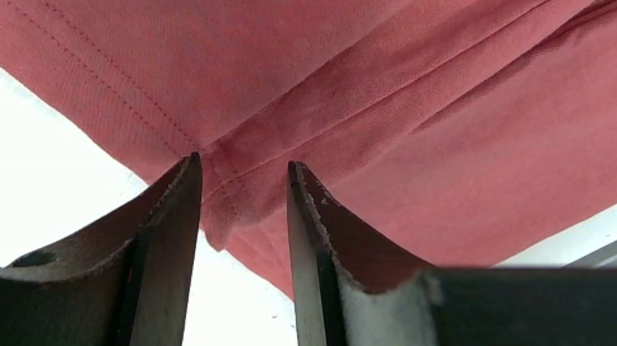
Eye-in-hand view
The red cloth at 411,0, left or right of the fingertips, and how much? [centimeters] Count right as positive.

+5.1

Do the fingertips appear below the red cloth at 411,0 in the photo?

yes

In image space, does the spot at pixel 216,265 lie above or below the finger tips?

below

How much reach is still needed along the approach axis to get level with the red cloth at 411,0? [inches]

1.7

